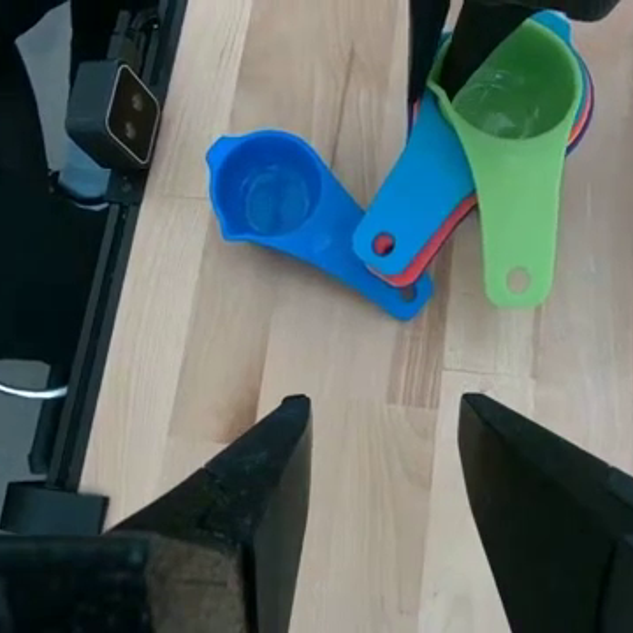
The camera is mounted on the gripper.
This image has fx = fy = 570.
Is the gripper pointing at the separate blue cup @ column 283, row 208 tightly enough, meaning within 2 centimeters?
nope
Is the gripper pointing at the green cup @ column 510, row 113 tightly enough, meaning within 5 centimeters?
nope
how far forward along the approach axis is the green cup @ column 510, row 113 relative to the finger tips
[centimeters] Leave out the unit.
19.1
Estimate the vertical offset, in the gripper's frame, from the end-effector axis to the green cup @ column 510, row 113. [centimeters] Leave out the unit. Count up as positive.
5.3
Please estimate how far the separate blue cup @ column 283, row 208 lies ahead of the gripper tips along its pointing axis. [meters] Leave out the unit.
0.227
